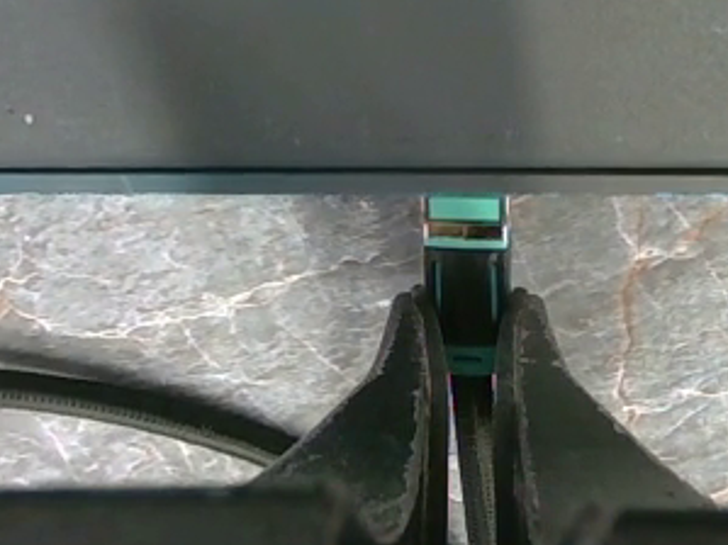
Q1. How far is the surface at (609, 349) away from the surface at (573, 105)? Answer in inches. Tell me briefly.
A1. As the crow flies, the surface at (609, 349) to the surface at (573, 105) is 3.2 inches.

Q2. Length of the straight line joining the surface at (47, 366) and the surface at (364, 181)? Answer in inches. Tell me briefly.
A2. The surface at (364, 181) lies at a distance from the surface at (47, 366) of about 3.8 inches.

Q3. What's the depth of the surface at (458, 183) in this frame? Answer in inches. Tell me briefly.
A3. In this image, the depth of the surface at (458, 183) is roughly 4.0 inches.

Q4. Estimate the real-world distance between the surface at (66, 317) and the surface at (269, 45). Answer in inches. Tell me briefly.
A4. Between the surface at (66, 317) and the surface at (269, 45), the distance is 3.6 inches.

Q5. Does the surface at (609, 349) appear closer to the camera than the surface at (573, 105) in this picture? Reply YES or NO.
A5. NO

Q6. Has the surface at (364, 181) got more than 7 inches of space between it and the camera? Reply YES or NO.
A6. NO

